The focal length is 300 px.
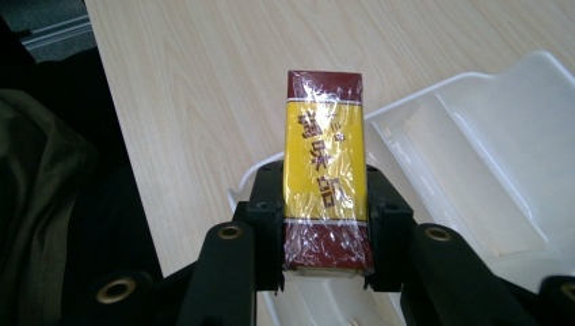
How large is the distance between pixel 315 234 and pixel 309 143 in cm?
2.7

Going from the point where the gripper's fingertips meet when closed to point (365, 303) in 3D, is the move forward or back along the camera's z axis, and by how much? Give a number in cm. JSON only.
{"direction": "forward", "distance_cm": 11.7}

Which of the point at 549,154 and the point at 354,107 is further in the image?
the point at 549,154

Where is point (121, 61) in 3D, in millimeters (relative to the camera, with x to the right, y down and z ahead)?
(-178, -109, 315)

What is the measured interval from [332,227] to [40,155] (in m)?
0.407

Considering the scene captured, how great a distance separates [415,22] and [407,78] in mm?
73

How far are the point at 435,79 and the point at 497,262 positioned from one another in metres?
0.177

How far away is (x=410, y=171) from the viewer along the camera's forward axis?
0.264 metres

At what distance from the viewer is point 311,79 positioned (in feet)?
0.312

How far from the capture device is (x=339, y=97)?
0.305 ft

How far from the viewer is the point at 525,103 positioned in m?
0.223

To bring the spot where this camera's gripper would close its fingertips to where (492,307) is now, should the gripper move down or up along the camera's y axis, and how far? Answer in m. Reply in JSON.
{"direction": "down", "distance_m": 0.017}

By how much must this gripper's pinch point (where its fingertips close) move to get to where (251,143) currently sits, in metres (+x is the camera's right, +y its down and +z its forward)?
(-0.042, -0.025, 0.167)

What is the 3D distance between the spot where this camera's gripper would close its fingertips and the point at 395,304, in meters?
0.172

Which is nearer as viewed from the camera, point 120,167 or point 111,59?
point 111,59

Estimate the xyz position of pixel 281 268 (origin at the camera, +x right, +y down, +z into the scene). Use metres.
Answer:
(-0.002, 0.028, 0.079)

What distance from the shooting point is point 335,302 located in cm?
23.0

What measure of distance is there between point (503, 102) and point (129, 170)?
429 millimetres

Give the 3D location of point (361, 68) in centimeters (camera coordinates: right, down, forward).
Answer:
(7.7, -9.7, 30.4)

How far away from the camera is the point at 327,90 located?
0.308ft

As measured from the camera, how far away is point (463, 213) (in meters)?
0.248

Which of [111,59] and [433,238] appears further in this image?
[111,59]

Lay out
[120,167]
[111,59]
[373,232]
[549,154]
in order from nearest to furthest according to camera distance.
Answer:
[373,232], [549,154], [111,59], [120,167]

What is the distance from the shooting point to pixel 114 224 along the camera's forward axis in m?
0.341

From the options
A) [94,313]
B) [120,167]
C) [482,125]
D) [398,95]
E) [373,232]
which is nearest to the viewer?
[94,313]

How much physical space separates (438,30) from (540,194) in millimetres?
191

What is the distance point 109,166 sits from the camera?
410 millimetres
